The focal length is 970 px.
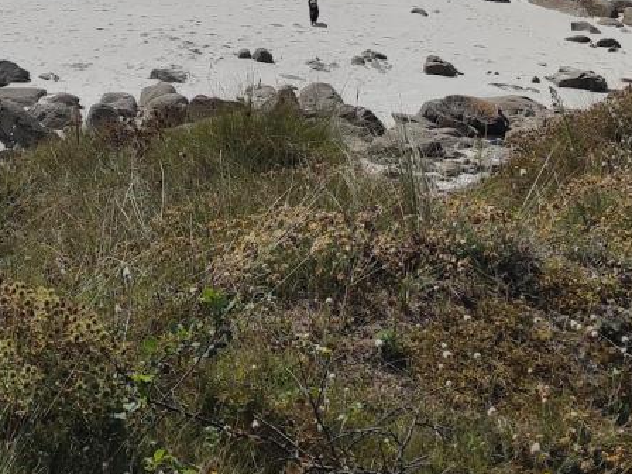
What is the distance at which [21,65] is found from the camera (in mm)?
13131

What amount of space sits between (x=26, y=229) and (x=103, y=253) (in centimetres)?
108

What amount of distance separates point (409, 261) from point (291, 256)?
0.59m

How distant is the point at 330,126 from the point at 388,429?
471 centimetres

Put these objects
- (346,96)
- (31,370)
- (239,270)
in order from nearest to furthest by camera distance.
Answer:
(31,370), (239,270), (346,96)

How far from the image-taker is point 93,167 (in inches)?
297

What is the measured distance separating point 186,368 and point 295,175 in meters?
3.05

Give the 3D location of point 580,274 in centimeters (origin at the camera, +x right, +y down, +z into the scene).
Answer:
(131, 17, 502)

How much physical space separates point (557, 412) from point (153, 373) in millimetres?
1679

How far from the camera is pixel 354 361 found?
4.33 m

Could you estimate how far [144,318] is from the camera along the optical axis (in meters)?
4.30

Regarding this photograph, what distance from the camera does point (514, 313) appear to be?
4.72 m

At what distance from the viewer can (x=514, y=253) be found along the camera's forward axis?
5.06 m

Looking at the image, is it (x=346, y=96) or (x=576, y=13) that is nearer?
(x=346, y=96)

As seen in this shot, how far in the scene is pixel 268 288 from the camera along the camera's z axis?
15.5 feet

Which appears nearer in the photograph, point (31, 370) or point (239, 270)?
point (31, 370)

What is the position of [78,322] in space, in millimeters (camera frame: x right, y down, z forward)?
(-893, 313, 3657)

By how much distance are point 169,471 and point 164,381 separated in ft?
1.73

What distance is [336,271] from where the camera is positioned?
4840 millimetres

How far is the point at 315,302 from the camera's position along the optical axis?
186 inches

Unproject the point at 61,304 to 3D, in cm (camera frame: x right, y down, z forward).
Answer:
(-99, 25, 376)

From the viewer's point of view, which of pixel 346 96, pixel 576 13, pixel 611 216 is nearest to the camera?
pixel 611 216

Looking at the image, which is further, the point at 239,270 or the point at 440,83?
the point at 440,83
